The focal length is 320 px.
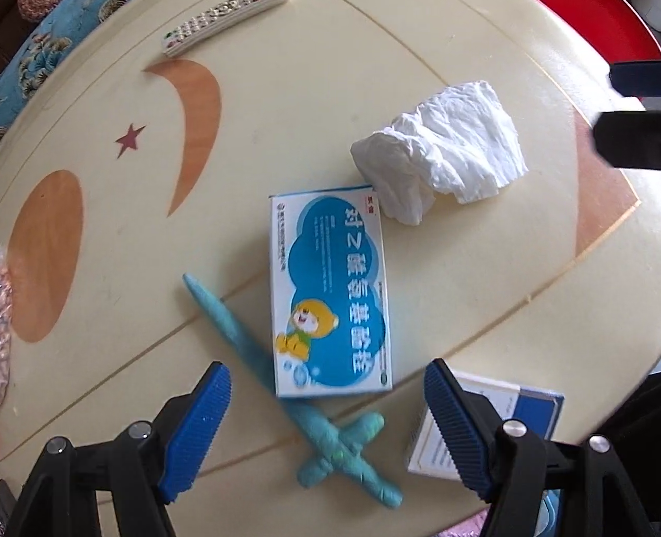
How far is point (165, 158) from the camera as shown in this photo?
0.756 ft

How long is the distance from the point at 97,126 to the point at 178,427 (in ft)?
1.140

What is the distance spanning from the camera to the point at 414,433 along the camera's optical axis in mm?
166

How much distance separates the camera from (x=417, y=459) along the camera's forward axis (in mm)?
148

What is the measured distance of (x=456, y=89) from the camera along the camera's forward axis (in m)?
0.170

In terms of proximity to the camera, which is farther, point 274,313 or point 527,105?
point 527,105

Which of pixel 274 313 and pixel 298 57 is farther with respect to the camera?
pixel 298 57

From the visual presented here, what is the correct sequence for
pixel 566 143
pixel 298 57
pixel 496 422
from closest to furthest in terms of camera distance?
pixel 496 422, pixel 566 143, pixel 298 57

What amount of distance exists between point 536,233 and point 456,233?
0.058 meters

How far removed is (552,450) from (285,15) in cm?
36.2

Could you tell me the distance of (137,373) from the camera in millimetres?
206

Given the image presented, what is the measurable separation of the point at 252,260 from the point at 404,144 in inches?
4.66

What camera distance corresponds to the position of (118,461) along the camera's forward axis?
55 mm

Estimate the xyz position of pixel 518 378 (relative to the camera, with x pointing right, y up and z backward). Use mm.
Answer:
(118, -67, -167)

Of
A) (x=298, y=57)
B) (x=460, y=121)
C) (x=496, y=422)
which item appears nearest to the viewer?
(x=496, y=422)

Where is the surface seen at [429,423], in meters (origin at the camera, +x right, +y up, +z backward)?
(0.053, -0.082, -0.151)

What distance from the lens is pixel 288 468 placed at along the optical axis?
180 millimetres

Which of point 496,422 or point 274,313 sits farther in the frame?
point 274,313

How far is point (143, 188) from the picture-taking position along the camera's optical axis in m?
0.230

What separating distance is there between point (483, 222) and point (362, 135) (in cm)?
9.9

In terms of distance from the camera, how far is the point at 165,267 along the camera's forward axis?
0.214 m

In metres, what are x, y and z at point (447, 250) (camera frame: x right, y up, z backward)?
(0.071, 0.011, -0.187)

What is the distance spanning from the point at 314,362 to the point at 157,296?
0.433ft
